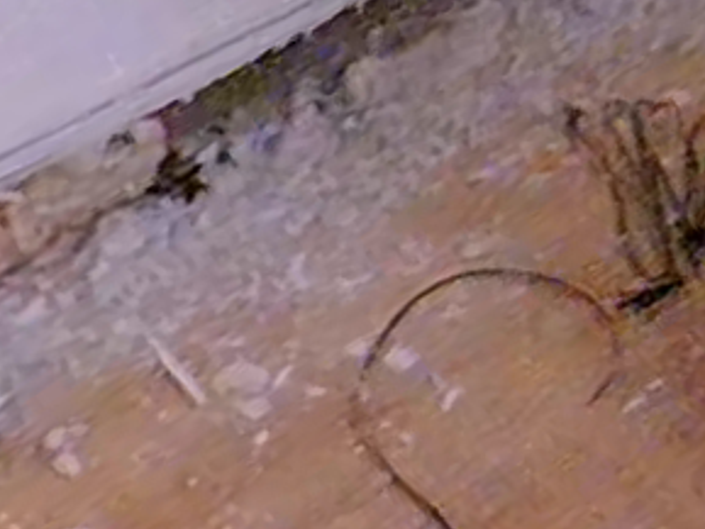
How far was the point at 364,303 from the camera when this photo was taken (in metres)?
0.616

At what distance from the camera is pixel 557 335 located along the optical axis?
609mm

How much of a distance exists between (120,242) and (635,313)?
0.771 feet

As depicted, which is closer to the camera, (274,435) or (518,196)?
(274,435)

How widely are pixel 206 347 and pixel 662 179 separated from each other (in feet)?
0.781

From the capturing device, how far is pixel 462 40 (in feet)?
2.462

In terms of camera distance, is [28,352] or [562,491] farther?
[28,352]

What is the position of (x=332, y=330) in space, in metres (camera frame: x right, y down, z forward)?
(-0.008, 0.028, 0.605)

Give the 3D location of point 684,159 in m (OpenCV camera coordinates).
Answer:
(0.165, -0.052, 0.686)

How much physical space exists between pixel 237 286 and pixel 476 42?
0.701 feet

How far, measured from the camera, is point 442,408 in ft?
1.892

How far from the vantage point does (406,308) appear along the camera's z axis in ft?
2.017

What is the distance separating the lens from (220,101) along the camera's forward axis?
718 mm

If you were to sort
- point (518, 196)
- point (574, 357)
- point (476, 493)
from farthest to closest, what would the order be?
1. point (518, 196)
2. point (574, 357)
3. point (476, 493)

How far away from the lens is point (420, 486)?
546mm

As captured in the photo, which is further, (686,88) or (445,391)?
(686,88)

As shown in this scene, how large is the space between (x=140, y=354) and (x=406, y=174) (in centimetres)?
16.5

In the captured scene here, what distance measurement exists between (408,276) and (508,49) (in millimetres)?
180

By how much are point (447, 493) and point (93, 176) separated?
0.707 ft

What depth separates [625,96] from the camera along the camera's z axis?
723 millimetres

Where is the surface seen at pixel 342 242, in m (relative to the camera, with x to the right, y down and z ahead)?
(-0.004, -0.010, 0.645)

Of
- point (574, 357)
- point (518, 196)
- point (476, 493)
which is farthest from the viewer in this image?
point (518, 196)

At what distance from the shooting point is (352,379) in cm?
58.7
